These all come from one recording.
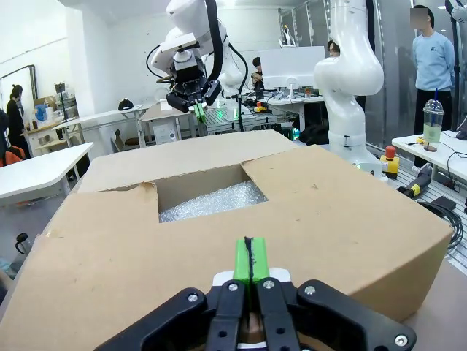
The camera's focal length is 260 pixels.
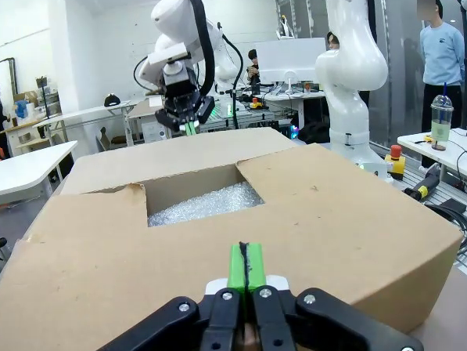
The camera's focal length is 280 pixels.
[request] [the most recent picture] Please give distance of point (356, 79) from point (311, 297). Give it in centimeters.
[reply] Approximately 65.6 cm.
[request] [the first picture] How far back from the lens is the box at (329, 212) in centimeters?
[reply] I'd estimate 21.1 cm.
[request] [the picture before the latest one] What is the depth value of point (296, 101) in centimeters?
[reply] That's 217.9 cm.
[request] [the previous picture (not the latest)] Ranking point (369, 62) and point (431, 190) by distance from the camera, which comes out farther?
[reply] Point (431, 190) is deeper.
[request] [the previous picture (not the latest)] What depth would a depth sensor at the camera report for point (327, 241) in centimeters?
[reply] Looks like 17.8 cm.
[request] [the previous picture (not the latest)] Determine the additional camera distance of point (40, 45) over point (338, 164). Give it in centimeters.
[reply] About 345.4 cm.
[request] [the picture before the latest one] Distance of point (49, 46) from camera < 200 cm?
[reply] Nope
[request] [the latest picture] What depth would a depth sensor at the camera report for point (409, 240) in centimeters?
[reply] Approximately 17.0 cm.
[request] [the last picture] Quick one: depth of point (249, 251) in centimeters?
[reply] Somewhere near 13.7 cm.
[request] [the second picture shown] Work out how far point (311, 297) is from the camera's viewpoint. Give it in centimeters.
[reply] The depth is 9.5 cm.
